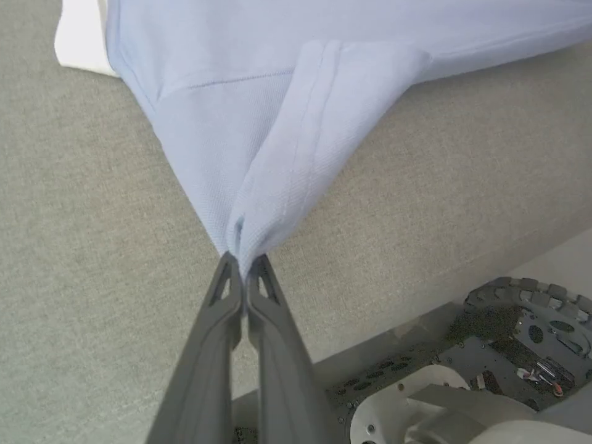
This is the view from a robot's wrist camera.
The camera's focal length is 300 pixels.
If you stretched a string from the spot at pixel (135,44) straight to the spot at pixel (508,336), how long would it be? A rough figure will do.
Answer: 576 millimetres
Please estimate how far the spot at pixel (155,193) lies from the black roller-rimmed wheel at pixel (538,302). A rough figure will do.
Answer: 536 millimetres
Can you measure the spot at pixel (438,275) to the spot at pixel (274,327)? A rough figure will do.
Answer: 200 millimetres
